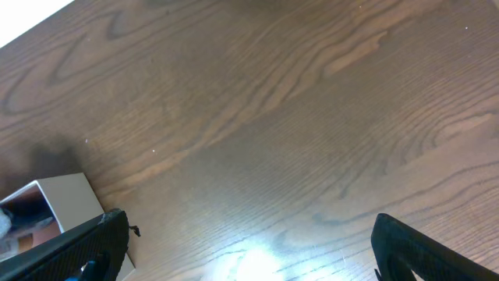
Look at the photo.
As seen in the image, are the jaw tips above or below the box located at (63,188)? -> The jaw tips appear below the box located at (63,188) in the image.
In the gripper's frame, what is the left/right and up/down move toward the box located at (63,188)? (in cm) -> It's 28.2 centimetres left and 15.5 centimetres down.
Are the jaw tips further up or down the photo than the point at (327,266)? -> The jaw tips are further up in the photo.
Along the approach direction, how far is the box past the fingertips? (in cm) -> That'd be 24.3 centimetres.
